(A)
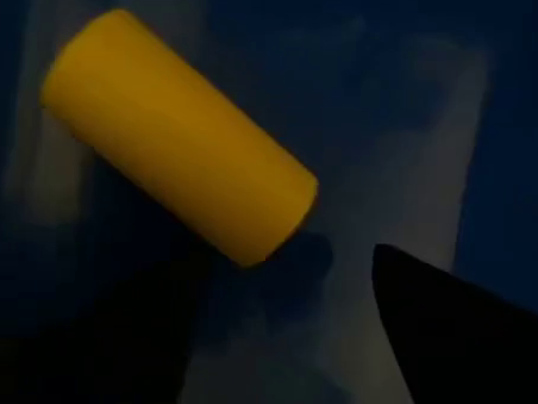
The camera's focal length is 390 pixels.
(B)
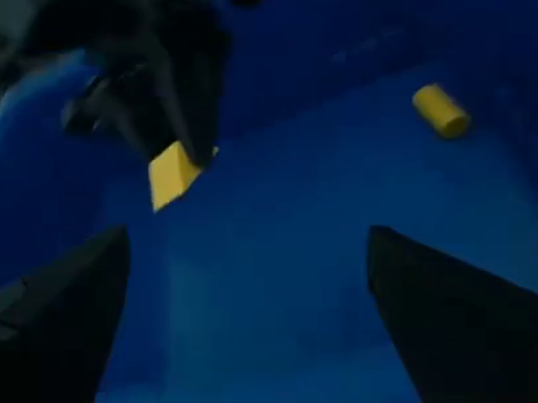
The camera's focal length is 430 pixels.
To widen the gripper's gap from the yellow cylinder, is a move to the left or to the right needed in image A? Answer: right
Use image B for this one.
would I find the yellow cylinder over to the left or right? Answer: right
